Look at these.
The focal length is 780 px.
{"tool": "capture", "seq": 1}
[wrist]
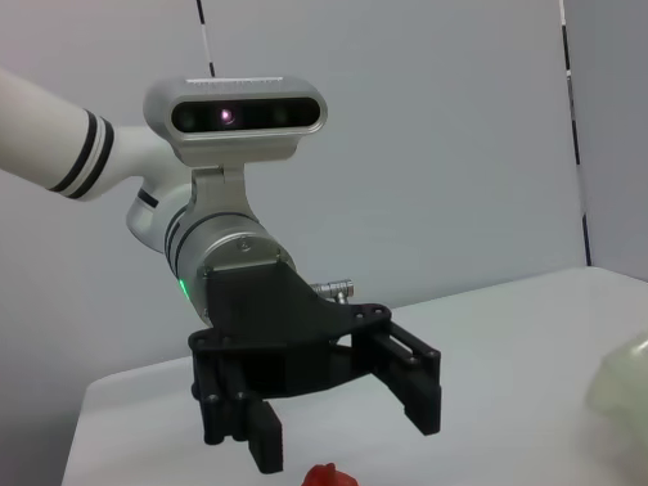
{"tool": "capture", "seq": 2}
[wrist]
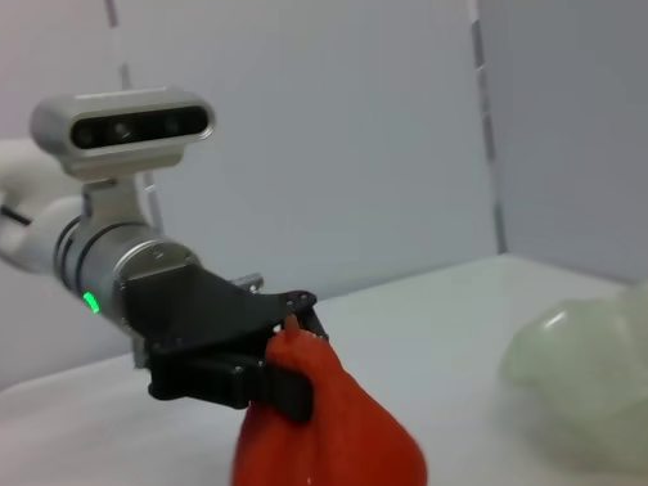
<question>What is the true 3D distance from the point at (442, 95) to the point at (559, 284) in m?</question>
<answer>0.267 m.</answer>
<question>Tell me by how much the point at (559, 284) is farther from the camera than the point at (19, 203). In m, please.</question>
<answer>0.277 m.</answer>
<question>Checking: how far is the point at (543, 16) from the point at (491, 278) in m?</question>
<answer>0.288 m.</answer>
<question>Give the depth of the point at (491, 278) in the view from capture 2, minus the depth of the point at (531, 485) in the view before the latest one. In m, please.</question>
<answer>0.398 m.</answer>
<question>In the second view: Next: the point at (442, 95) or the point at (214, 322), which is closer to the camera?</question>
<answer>The point at (214, 322).</answer>
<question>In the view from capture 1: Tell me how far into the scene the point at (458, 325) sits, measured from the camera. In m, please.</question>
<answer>0.798 m.</answer>
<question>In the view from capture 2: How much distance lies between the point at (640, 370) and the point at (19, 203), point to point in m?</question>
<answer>0.434 m.</answer>
